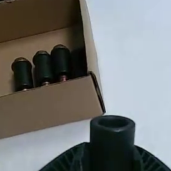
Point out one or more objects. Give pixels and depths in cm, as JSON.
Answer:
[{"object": "sleeve", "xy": [111, 167], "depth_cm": 12.2}, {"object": "cardboard box", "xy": [13, 118], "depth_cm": 23.8}]

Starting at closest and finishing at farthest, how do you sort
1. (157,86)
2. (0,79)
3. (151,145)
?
(151,145) < (157,86) < (0,79)

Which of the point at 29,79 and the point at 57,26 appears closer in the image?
the point at 29,79

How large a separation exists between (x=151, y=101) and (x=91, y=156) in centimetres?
13.2

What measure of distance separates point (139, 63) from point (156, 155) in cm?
10.3

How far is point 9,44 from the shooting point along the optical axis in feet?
1.15

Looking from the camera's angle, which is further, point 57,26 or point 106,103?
point 57,26

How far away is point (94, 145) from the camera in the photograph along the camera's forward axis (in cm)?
12.5

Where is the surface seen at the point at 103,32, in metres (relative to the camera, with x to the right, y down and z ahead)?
(0.020, -0.059, 0.327)

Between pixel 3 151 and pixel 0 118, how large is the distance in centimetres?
3.1

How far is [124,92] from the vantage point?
25.9cm

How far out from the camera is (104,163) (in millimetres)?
122

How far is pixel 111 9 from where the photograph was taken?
35.4 centimetres

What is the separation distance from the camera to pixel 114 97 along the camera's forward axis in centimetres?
25.8

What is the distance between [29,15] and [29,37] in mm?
27

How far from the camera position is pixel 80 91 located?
222 mm

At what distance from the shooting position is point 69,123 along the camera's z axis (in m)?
0.25

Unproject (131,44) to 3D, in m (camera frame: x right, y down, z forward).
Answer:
(0.049, -0.043, 0.302)
